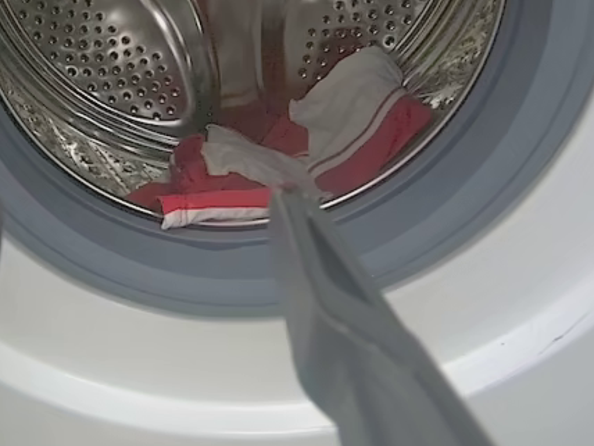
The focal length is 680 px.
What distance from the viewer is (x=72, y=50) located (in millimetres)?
641

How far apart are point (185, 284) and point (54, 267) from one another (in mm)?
76

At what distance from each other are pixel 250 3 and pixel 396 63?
164 mm

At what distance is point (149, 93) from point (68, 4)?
12.6 centimetres

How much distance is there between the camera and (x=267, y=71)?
752mm

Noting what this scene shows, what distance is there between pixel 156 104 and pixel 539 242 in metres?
0.432

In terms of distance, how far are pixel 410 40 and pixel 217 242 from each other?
1.299 ft

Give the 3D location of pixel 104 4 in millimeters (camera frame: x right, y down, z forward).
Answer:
(-190, -220, 657)

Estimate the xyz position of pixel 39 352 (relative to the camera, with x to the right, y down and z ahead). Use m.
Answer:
(-0.158, 0.082, 0.411)

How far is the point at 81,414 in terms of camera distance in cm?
42.1

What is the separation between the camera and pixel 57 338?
40.8cm

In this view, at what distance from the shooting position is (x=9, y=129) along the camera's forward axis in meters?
0.380

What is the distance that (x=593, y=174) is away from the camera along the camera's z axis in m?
0.386

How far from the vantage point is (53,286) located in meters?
0.388

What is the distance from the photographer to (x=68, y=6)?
0.628 meters

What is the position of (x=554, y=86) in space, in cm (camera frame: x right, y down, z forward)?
(12.1, -6.6, 35.3)

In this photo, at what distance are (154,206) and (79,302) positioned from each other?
105mm

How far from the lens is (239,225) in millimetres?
477
